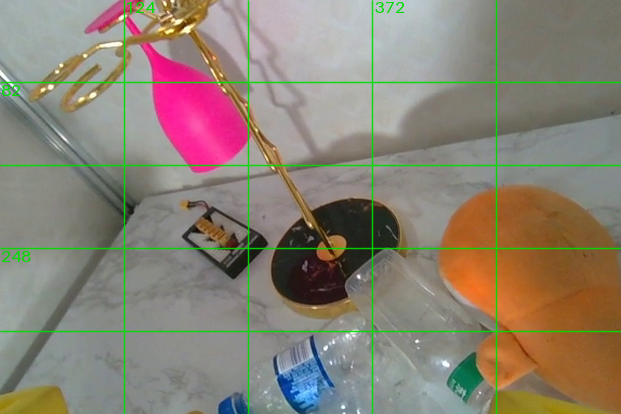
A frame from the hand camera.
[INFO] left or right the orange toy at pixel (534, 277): right
